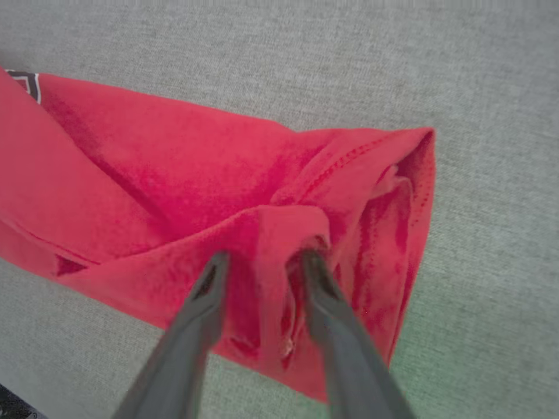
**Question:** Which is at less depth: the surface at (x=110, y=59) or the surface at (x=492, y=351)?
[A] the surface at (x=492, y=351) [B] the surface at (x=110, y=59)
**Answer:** A

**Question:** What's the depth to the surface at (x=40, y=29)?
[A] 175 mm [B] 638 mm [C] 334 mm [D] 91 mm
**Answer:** A

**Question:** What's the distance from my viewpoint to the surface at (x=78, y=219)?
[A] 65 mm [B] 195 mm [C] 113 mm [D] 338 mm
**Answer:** C

